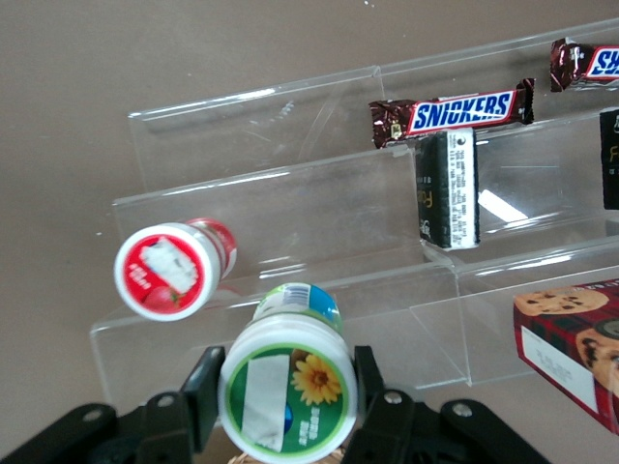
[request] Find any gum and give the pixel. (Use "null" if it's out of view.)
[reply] (x=169, y=270)
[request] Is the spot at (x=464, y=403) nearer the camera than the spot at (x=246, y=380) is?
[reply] Yes.
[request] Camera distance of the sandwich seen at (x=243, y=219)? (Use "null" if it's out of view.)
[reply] null
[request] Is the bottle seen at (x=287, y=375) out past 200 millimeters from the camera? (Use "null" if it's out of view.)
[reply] No.
